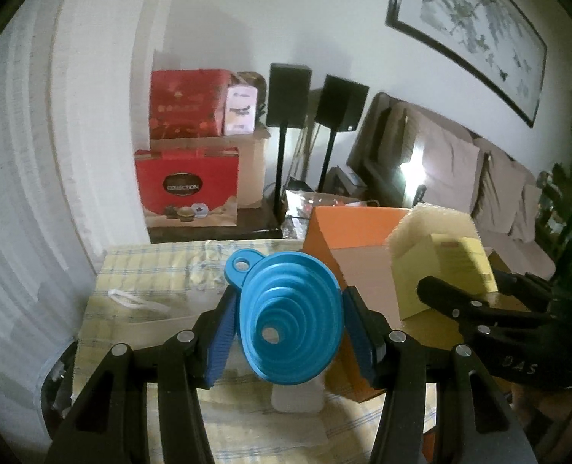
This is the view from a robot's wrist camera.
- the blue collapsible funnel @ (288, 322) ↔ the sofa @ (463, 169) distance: 123.9 cm
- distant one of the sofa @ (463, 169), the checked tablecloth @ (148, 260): The sofa
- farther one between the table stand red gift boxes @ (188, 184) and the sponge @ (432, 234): The table stand red gift boxes
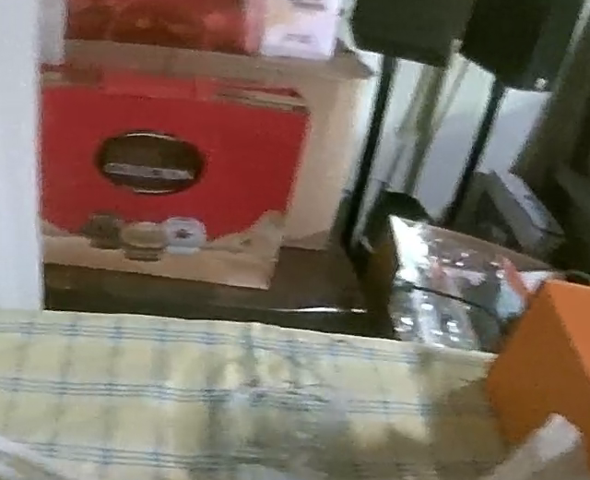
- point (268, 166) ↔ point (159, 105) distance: 13.3 cm
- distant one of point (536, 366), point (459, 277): Point (459, 277)
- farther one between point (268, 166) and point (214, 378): Point (268, 166)
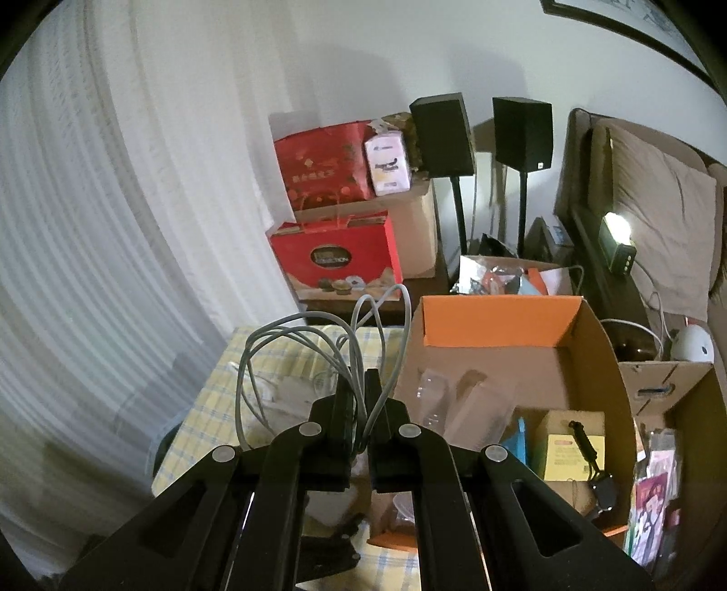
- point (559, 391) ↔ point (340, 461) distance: 35.6 cm
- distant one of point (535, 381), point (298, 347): Point (298, 347)
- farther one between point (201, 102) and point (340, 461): Point (201, 102)
